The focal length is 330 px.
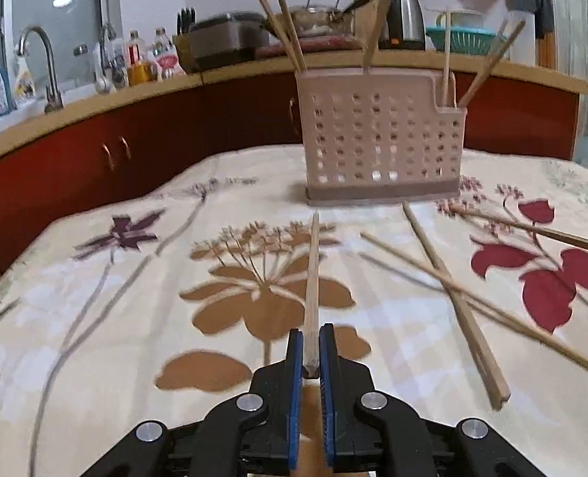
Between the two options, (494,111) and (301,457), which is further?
(494,111)

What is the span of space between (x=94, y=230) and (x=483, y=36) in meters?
1.108

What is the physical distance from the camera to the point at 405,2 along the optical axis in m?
0.713

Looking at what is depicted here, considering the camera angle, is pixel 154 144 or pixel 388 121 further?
pixel 154 144

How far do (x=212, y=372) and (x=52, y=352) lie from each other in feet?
0.480

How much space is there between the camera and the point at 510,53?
2.607ft

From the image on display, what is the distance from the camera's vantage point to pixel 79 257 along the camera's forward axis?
324 mm

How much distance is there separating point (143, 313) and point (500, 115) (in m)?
0.819

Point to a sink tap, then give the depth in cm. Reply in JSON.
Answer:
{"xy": [53, 92], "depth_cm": 84.4}

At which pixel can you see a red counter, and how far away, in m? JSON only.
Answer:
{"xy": [68, 156], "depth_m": 0.604}

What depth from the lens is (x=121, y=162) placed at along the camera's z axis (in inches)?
29.42

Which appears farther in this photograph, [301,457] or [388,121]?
[388,121]

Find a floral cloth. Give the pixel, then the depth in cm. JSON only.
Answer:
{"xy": [106, 304], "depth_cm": 24.4}

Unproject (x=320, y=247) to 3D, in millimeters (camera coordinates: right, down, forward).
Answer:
(23, 8, 286)

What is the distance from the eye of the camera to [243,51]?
1.025 metres

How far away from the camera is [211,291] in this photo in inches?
9.70

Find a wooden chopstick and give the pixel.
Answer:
(312, 272)

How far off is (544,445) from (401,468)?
131 millimetres

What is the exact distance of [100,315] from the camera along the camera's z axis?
23.2 centimetres

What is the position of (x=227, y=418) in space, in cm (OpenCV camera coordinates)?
(-1.6, 4.2, 6.7)

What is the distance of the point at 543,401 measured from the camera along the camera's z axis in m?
0.123

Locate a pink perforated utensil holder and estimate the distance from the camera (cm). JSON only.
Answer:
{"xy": [380, 142], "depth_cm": 31.8}
